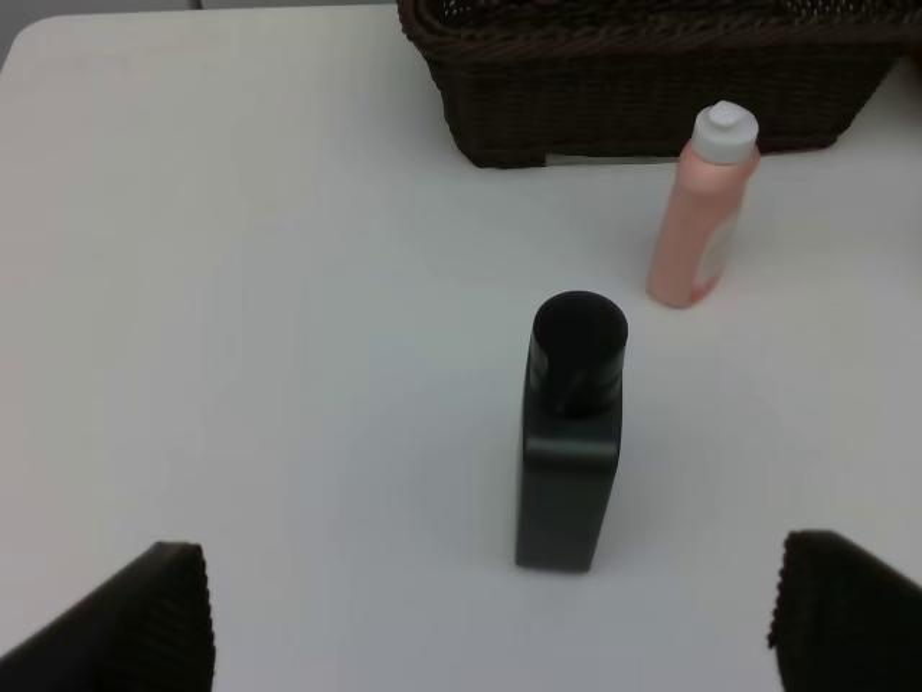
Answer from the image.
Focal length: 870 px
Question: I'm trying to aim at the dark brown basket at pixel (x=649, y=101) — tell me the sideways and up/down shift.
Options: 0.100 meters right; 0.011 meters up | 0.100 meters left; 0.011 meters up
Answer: 0.100 meters right; 0.011 meters up

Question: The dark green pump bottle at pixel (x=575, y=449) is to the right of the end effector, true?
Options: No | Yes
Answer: Yes

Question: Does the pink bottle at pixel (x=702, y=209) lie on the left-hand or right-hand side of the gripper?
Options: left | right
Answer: right

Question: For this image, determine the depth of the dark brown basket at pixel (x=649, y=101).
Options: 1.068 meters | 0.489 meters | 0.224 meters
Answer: 0.489 meters

